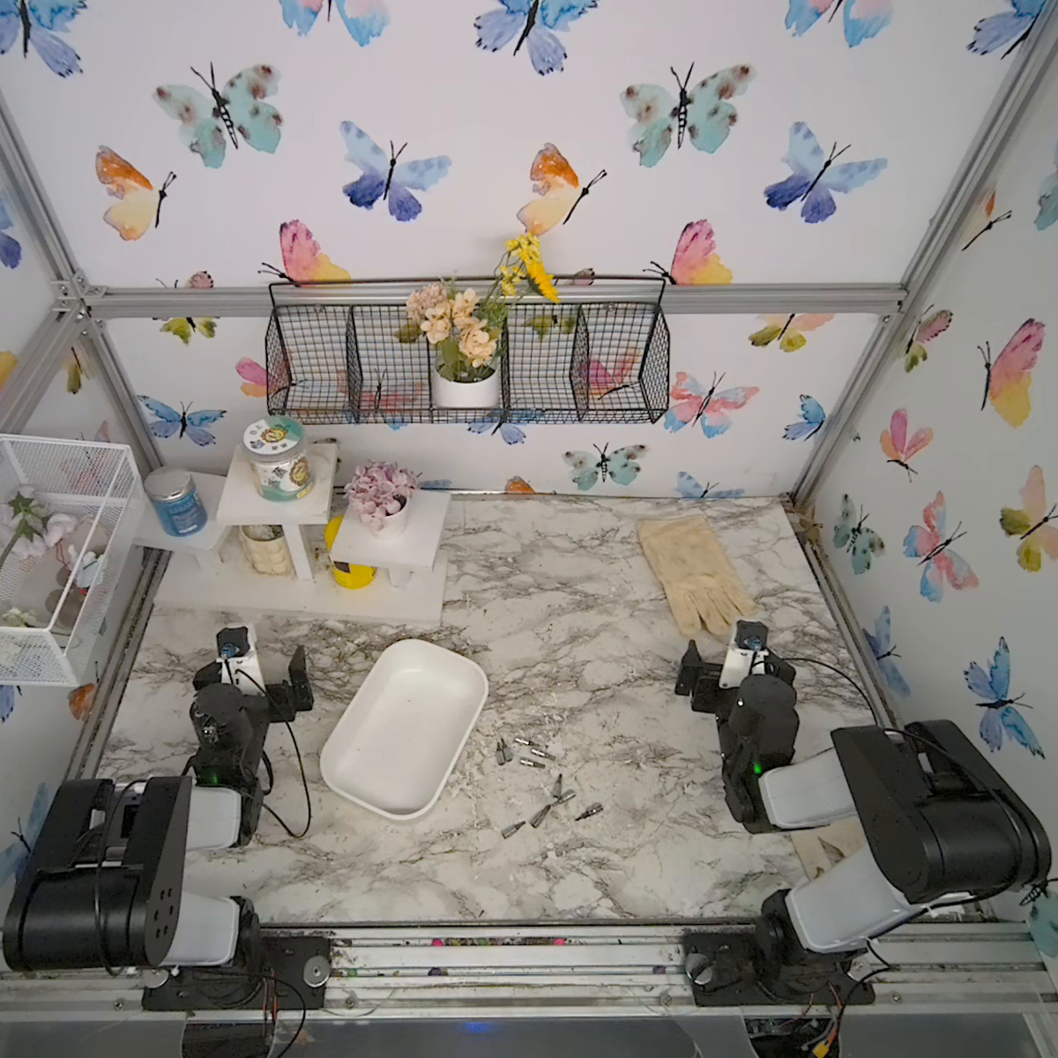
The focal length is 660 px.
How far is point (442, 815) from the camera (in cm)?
87.1
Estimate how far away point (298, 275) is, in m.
0.96
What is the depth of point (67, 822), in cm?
47.4
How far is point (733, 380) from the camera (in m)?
1.09
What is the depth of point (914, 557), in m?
0.97
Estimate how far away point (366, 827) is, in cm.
86.3
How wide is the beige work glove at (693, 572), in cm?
13.3
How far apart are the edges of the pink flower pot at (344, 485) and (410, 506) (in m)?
0.10
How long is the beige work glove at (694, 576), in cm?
24.4
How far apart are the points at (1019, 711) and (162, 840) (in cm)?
93.4
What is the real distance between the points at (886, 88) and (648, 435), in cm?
53.6
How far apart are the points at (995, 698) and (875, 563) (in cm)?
30.4
